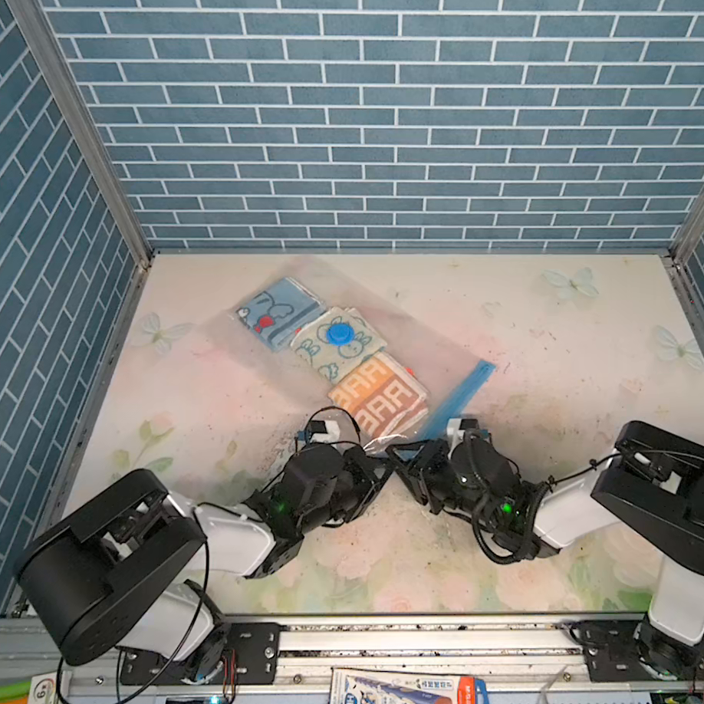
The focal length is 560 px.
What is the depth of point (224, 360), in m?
1.062
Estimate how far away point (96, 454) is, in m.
0.946
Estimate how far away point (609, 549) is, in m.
0.845
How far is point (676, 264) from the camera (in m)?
1.269
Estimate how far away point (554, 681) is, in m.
0.736
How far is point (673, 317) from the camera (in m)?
1.152
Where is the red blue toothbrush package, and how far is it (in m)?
(384, 694), 0.714 m
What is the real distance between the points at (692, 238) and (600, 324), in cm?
33.2
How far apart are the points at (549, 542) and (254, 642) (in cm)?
41.8
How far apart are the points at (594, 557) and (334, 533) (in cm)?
39.1
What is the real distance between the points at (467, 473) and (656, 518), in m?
0.252
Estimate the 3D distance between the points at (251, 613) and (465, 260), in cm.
77.7
